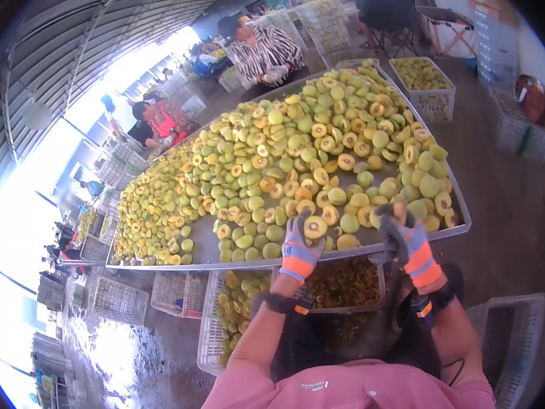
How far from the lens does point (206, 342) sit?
789mm

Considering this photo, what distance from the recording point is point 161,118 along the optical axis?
1.953m

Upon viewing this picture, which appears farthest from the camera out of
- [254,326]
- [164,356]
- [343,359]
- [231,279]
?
[164,356]

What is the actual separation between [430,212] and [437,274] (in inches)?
9.37

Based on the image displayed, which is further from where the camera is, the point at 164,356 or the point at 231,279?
the point at 164,356

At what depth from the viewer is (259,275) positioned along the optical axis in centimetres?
94.0

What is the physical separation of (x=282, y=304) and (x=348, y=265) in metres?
0.522

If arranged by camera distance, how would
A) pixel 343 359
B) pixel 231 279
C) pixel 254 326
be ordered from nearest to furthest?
pixel 254 326
pixel 343 359
pixel 231 279

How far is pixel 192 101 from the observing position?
346.0 cm

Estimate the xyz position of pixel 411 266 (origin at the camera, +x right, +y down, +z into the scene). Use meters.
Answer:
(0.237, 0.101, 0.288)

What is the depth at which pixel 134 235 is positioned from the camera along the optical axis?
1.208 m

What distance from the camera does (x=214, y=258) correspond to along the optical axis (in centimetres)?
88.0

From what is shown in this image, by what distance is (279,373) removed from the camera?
0.383m

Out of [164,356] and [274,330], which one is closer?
[274,330]

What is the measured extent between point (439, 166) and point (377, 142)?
9.57 inches

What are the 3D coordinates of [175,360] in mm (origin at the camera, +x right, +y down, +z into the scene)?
(-717, 1133, 1095)

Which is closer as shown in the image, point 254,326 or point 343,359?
point 254,326

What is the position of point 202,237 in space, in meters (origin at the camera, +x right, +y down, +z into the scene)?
(-0.338, 0.158, 0.971)

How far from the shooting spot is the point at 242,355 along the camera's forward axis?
32.8 cm

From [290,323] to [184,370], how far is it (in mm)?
1269

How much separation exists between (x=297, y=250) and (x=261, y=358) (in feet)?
0.776

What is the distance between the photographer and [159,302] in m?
1.162

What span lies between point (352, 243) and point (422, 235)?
0.277 m
